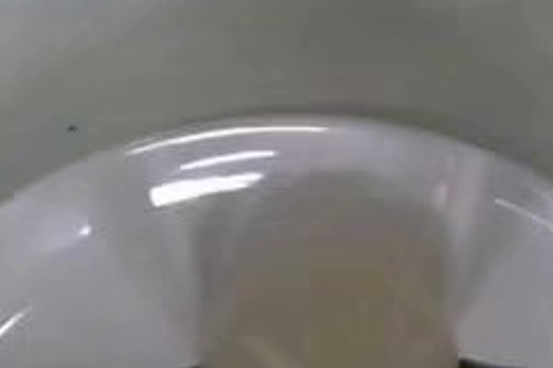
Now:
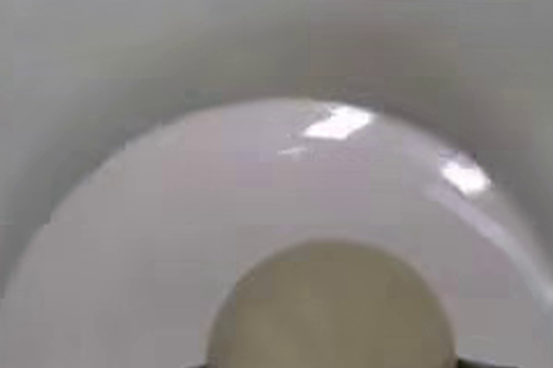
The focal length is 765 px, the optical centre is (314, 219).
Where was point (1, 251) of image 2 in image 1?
out of view
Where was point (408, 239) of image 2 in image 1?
[456, 320]
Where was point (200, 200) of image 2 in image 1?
[91, 311]
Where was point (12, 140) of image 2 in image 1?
out of view
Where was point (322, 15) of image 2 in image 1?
out of view
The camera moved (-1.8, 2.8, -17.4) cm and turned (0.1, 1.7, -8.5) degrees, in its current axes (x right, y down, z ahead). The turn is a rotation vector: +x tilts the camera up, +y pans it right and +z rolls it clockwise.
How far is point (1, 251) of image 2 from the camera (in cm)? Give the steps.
Match in image 1: out of view, so can't triangulate
Depth ≈ 40.2 cm
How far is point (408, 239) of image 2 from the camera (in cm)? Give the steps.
Match in image 1: (456, 320)
Lens distortion: small
Without the rotation = (456, 320) rotated by (-0.1, -1.7, 8.5) degrees = (416, 339)
Parallax in y = 339 − 239 = 100 px
Pixels from centre = 339 − 219 = 120 px
Depth = (focal length × move down − pixels from centre × move ahead) / parallax = (765 × 2.8 − 120 × (-17.4)) / 100 = (2142 − (-2088)) / 100 = 4230 / 100 = 42.3 cm
